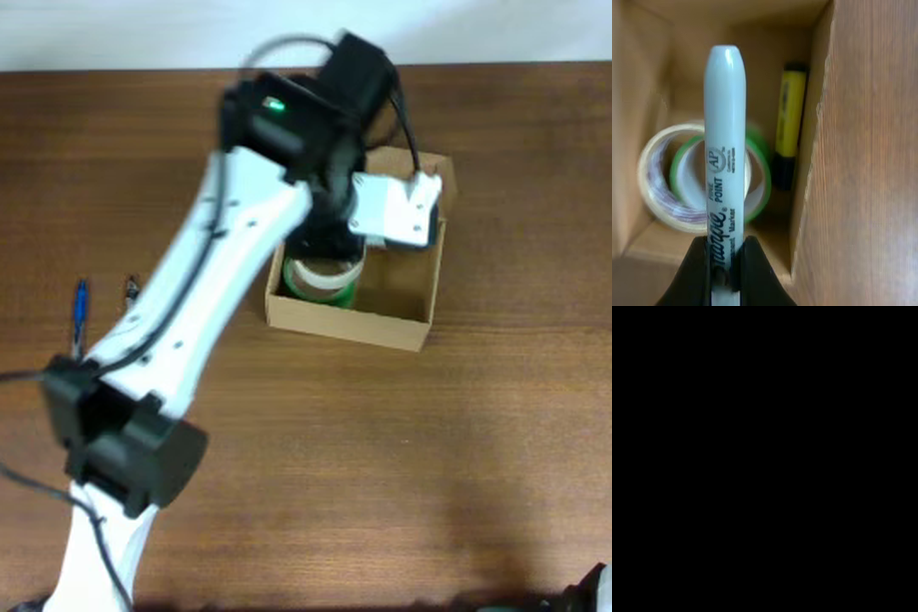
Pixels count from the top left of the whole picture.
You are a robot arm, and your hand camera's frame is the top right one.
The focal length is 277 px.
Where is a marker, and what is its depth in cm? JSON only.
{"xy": [727, 145], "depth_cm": 7.7}
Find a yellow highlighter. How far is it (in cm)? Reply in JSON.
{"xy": [790, 111], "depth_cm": 24.5}
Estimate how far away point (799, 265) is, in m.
0.30
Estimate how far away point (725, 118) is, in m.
0.07
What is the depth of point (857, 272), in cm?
29.4
